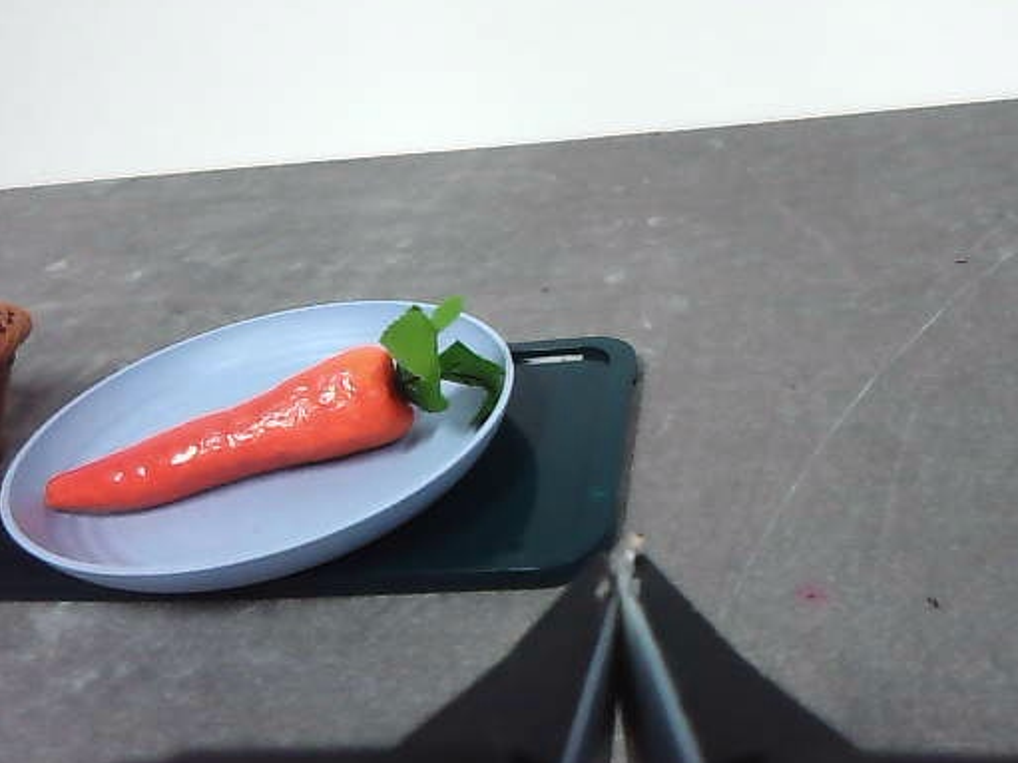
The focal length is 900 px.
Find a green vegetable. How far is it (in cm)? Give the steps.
Location: (411, 337)
Endpoints: (403, 390), (470, 351)
Apparent size = sqrt((470 - 403)^2 + (390 - 351)^2) = 78 px
Physical size ≈ 3.0 cm
Depth = focal length * physical size / apparent size = 900 * 3.0 / 78 = 34.6 cm
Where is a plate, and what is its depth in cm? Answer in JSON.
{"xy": [273, 524], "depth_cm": 33.7}
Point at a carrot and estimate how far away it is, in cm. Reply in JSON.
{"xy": [349, 405], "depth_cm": 34.6}
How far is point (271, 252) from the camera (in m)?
0.601
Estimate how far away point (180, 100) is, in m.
0.744
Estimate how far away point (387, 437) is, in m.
0.357
